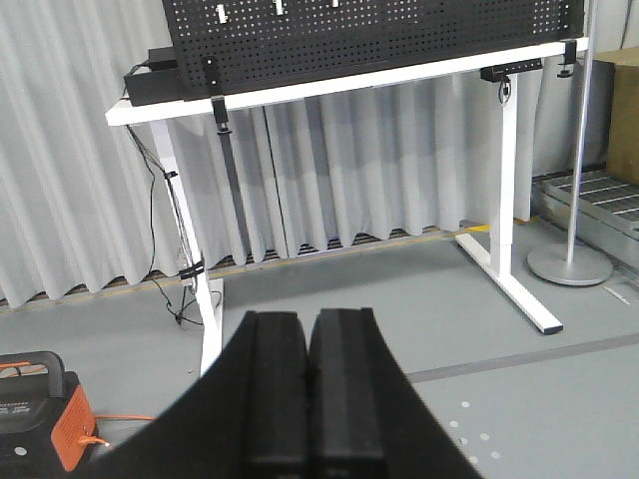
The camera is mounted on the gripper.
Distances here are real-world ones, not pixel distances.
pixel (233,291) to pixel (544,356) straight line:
1.1 meters.
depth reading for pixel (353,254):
2.1 meters.
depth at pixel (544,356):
1.4 meters.
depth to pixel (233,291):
2.0 meters.
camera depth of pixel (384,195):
2.1 meters.
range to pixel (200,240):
2.0 meters.
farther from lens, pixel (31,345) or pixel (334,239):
Pixel (334,239).
